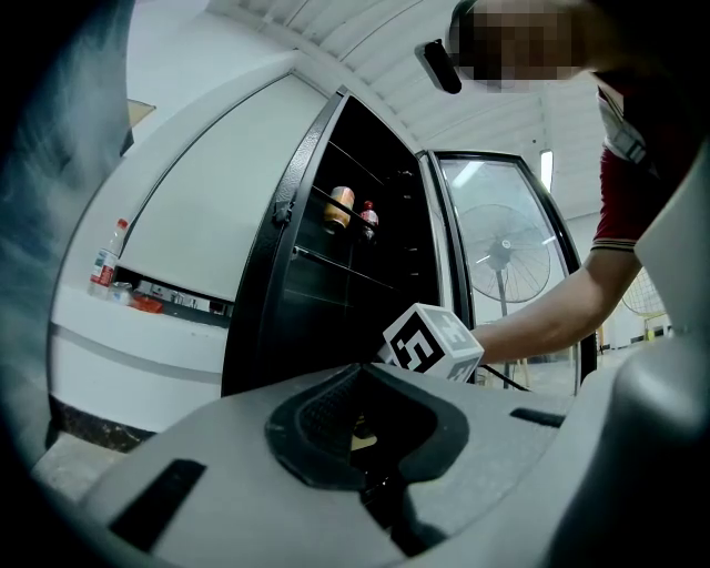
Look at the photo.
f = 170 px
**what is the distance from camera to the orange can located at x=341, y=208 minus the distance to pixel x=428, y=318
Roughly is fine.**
~166 millimetres.

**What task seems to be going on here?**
Handling drinks in an open fridge

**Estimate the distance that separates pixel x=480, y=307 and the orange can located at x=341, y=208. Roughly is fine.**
~402 millimetres.

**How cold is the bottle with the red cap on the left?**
Can't tell from a photo

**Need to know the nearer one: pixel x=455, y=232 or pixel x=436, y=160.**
Pixel x=455, y=232.

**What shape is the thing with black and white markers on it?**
It is shaped like a cube with some of its corners cut off.

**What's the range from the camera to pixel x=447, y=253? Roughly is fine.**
~375 millimetres.

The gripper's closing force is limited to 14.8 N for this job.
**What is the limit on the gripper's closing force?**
The closing force is limited to 14.8 N.

